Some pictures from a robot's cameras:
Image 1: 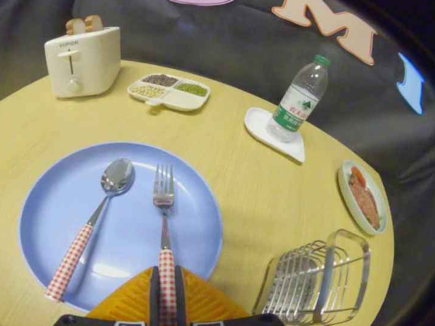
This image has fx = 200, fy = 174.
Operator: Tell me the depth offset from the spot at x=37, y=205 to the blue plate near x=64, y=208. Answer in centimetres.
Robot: 2.3
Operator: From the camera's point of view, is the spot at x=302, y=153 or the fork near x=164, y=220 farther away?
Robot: spot at x=302, y=153
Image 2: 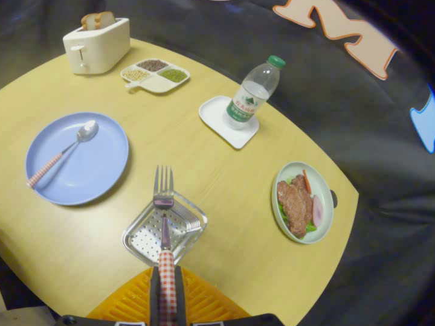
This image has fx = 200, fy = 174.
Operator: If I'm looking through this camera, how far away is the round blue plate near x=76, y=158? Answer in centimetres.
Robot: 31.0
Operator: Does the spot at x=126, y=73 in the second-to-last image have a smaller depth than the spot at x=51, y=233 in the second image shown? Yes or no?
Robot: No.
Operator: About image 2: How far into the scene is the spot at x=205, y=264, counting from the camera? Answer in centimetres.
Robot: 30.7
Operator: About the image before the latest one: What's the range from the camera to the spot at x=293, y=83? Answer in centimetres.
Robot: 33.4
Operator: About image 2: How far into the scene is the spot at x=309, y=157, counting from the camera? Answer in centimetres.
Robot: 53.2
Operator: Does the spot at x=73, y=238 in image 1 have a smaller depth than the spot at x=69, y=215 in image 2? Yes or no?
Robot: Yes.
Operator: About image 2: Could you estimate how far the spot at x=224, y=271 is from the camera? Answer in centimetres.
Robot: 31.1
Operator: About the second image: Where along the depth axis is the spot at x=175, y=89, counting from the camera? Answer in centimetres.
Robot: 48.4
